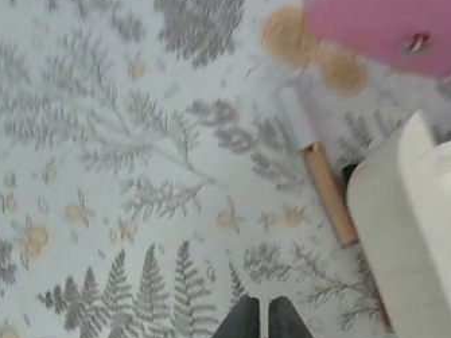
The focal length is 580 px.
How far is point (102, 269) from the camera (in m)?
0.337
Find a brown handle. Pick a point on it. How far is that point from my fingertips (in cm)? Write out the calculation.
Where the fingertips would meet: pixel (263, 306), depth ≈ 14.9 cm
Brown handle: pixel (322, 177), depth ≈ 35.6 cm
Forward = object depth − fingertip depth = 35.6 − 14.9 = 20.7 cm
Right of the fingertips ≈ 3.5 cm
Down from the fingertips ≈ -5.3 cm
Straight-line distance = √(forward² + right² + down²) = √(20.7² + 3.5² + (-5.3)²) = 21.7 cm
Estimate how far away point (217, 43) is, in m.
0.368
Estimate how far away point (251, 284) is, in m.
0.348
